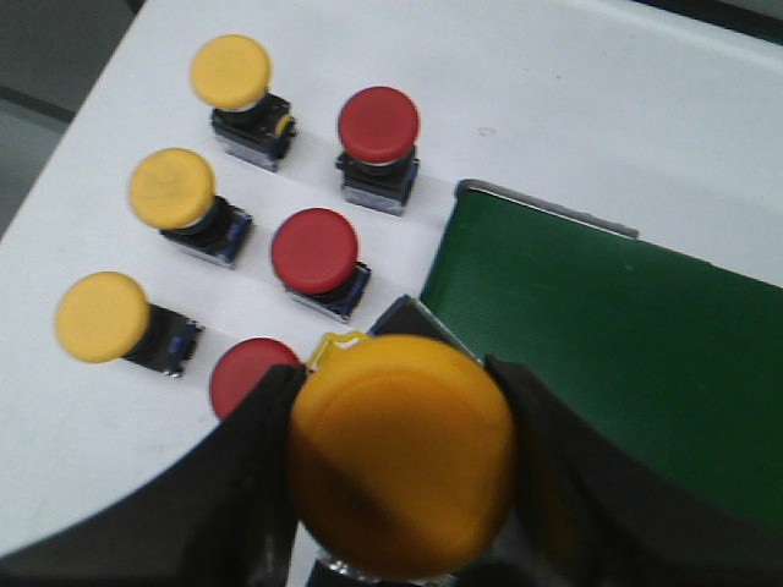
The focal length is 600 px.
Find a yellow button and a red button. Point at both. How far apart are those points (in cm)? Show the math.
Yellow button: at (102, 318), depth ≈ 25.6 cm
Red button: at (379, 119), depth ≈ 27.3 cm
Offset in the image plane ≈ 14.6 cm
Depth offset = 27.3 − 25.6 = 1.7 cm
Straight-line distance = √(offset in the image plane² + depth offset²) = √(14.6² + 1.7²) = 14.7 cm
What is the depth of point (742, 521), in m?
0.07
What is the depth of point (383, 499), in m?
0.09
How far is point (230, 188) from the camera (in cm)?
34.6
